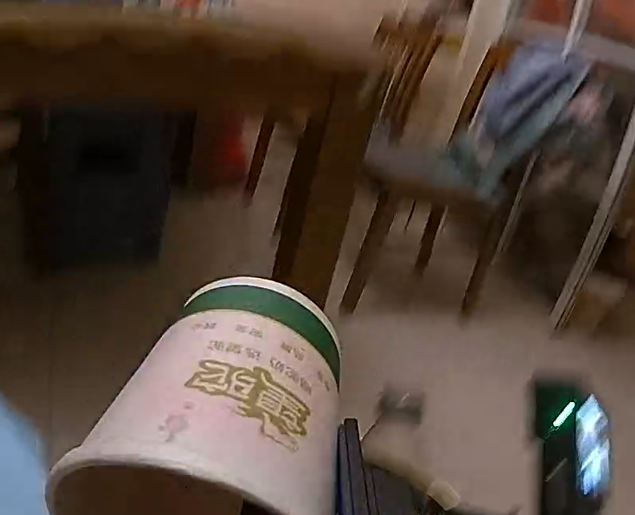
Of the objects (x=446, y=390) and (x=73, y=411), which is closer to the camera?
(x=73, y=411)

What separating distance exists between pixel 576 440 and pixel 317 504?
17.8 centimetres

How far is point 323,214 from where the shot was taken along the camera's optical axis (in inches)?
33.38

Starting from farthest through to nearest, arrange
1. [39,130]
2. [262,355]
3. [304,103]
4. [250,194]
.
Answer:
[250,194], [39,130], [304,103], [262,355]

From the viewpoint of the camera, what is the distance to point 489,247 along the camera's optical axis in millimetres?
1408

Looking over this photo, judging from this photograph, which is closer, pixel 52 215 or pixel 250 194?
pixel 52 215

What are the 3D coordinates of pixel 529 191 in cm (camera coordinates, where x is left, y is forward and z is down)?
(-61.0, 132.5, -20.3)

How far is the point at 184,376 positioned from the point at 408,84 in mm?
1805

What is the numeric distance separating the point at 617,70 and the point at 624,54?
6.3cm

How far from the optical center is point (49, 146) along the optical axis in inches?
45.19

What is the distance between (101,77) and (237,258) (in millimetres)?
1005

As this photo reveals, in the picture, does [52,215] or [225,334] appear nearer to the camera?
[225,334]

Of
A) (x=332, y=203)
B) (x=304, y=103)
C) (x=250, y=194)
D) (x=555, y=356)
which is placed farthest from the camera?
(x=250, y=194)

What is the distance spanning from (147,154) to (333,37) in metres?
0.776

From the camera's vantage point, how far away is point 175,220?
1.756m

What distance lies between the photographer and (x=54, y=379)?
936 mm

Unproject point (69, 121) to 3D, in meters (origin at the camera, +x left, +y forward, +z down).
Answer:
(0.649, 1.146, -0.375)

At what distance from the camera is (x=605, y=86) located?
1373mm

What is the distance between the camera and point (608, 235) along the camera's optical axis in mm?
1438

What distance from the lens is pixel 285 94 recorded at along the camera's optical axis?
72.6 cm

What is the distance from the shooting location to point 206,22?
0.623 meters

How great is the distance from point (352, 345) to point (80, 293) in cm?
75.4

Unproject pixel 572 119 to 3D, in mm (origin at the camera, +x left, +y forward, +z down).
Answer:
(-667, 1146, -383)
